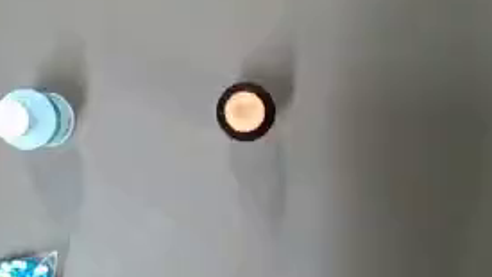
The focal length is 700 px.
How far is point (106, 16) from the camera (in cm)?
58.8
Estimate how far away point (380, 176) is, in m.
0.599
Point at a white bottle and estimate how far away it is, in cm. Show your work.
Location: (29, 118)
Edges: (31, 90), (31, 149)
Size in the image = 149 - 90 = 59 px
True size ≈ 4.5 cm
Depth = focal length * true size / size in the image = 700 * 4.5 / 59 = 53.4 cm
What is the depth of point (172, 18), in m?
0.587
